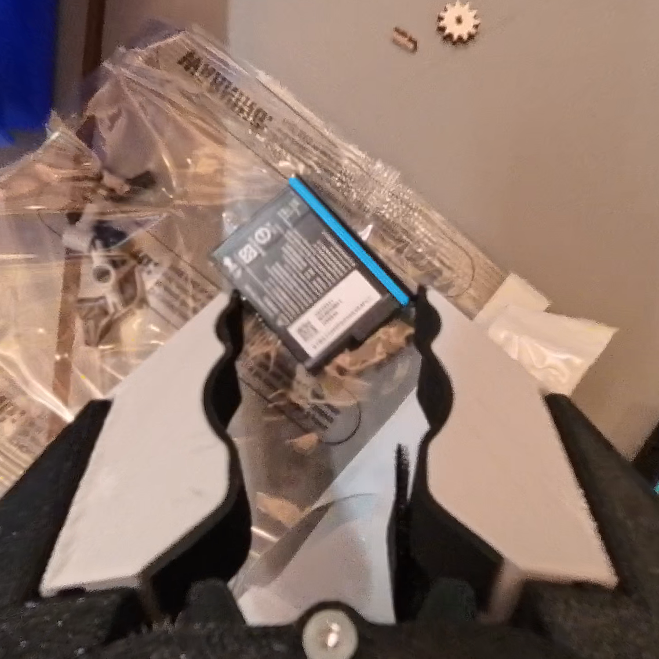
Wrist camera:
Determine the distance from the small gear at (x=458, y=22) to pixel (x=87, y=589). I need it in centimetres. Answer: 19.5 cm.
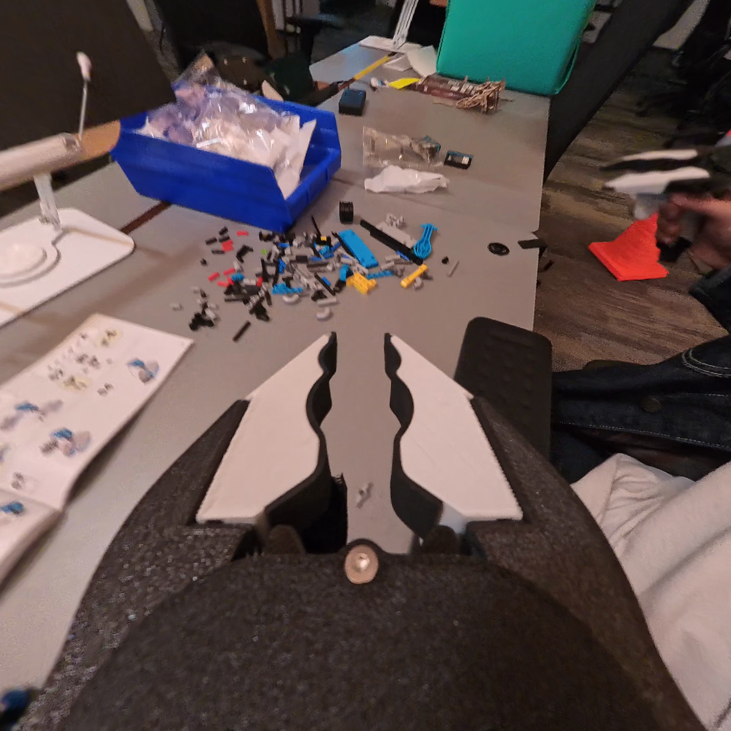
Determine the distance from the flat blue plate at (x=358, y=247) to the white stand at (x=59, y=253). I need it in centimetres. Answer: 39.9 cm.
